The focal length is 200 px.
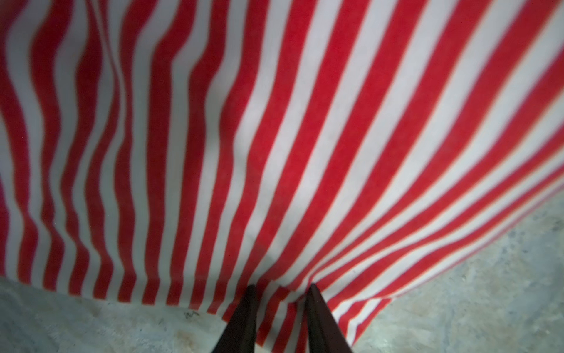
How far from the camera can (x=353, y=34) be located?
0.175 feet

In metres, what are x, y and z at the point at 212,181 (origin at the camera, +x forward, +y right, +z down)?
(0.081, -0.027, 0.000)

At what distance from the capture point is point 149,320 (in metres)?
0.119

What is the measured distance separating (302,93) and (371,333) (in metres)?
0.119

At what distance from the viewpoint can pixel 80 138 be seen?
0.250 feet

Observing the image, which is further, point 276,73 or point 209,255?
point 209,255

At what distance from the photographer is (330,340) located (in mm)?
62

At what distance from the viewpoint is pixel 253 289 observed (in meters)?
0.090

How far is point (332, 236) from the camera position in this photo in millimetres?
83

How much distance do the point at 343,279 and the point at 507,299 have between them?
79mm

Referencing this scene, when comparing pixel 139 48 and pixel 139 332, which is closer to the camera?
pixel 139 48

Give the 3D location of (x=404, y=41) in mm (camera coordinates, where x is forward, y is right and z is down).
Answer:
(53, 34, -35)

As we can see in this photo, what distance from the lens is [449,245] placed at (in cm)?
8.3

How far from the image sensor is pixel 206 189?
83 mm

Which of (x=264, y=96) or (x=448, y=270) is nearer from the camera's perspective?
(x=264, y=96)

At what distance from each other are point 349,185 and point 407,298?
0.068 m

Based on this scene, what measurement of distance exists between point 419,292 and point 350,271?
0.040 metres
